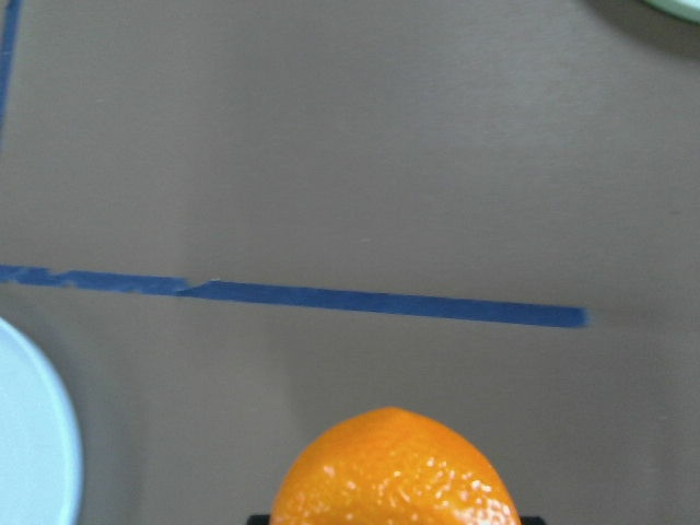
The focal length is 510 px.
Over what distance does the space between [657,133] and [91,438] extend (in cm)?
32.6

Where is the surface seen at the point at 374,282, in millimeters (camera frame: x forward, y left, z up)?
(258, -12, -11)

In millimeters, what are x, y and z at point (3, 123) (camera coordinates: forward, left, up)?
(299, 206, 82)

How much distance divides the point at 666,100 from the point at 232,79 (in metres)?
0.224

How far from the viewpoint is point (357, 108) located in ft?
0.884

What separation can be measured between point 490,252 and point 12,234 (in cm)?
26.6

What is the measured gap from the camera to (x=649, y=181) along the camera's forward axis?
0.800ft

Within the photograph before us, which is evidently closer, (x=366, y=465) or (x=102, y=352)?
(x=366, y=465)

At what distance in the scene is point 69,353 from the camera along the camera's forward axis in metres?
0.274

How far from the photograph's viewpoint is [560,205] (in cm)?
24.9

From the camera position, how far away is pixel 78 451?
0.265 meters

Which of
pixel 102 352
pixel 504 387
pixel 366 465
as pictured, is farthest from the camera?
pixel 102 352

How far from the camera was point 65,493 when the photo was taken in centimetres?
25.9

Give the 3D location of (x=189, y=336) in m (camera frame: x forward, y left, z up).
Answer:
(0.267, 0.085, -0.040)

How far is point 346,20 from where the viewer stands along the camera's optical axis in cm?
27.6

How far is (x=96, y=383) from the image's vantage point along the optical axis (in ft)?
0.884

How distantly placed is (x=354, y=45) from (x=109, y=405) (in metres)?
0.233

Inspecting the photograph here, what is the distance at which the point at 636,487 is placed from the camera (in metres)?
0.229

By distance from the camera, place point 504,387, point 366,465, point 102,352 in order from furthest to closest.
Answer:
point 102,352, point 504,387, point 366,465

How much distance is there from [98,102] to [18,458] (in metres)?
0.200

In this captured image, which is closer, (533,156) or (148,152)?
(533,156)

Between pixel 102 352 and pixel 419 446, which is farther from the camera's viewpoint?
pixel 102 352
